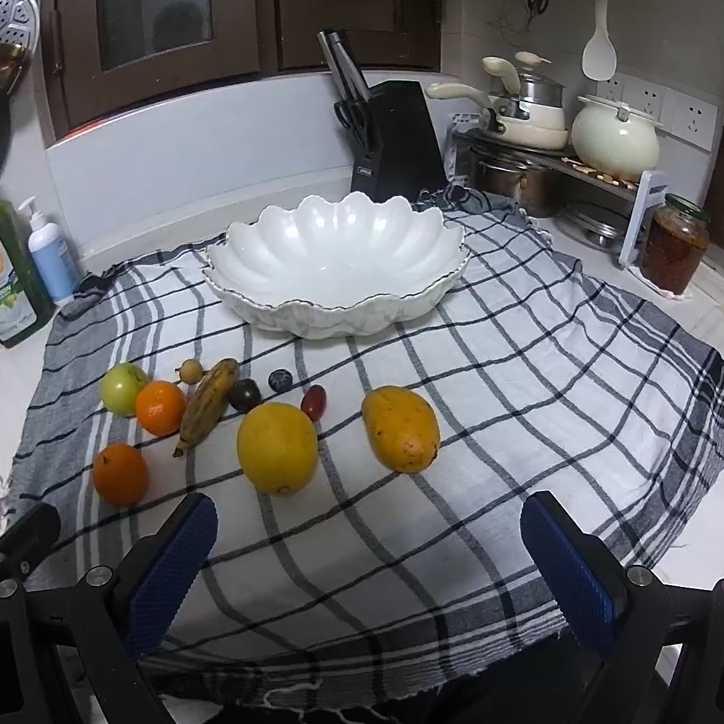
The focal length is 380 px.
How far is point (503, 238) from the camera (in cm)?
52.6
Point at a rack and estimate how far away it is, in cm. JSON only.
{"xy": [649, 206], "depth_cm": 40.5}
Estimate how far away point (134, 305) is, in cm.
43.5
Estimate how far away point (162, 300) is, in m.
0.438
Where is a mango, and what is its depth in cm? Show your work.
Pixel: (399, 428)
Opposite edges: (368, 438), (436, 418)
Size in pixels = √((436 - 368)² + (438 - 418)²) = 71 px
Real size ≈ 4.8 cm
Depth = focal length · real size / size in pixels = 380 · 4.8 / 71 = 25.7 cm
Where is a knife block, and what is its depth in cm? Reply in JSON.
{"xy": [394, 138], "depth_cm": 51.8}
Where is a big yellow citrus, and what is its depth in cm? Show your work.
Pixel: (276, 447)
Opposite edges: (277, 402), (277, 494)
Size in pixels = 494 - 402 = 92 px
Real size ≈ 5.9 cm
Depth = focal length · real size / size in pixels = 380 · 5.9 / 92 = 24.4 cm
